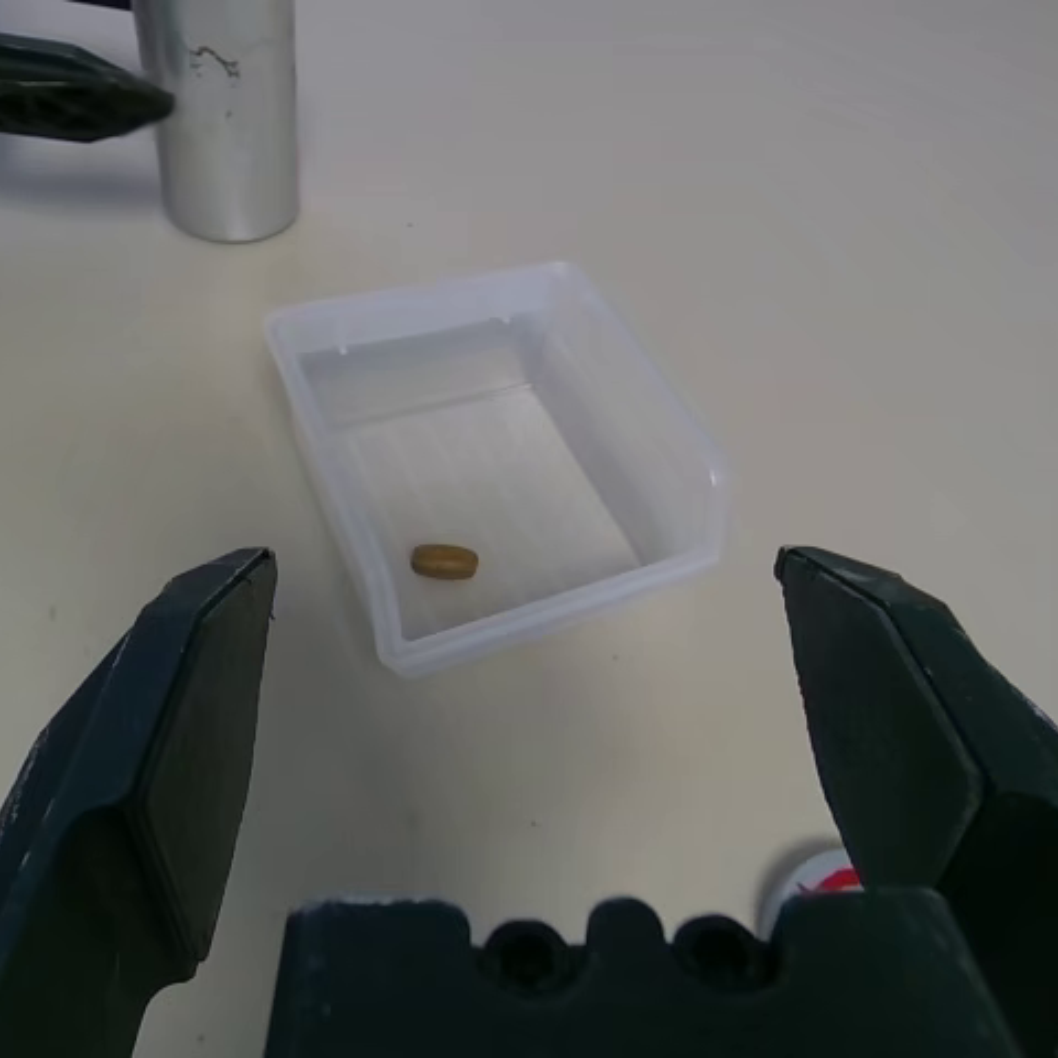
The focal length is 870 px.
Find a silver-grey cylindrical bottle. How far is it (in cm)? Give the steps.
Position in the image: (219, 54)
Edge pixels: (163, 122), (295, 117)
Size in pixels = sqrt((295 - 163)^2 + (122 - 117)^2) = 132 px
True size ≈ 4.8 cm
Distance from the camera = focal length * true size / size in pixels = 870 * 4.8 / 132 = 31.6 cm
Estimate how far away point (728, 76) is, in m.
0.52
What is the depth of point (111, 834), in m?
0.07
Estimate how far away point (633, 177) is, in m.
0.42
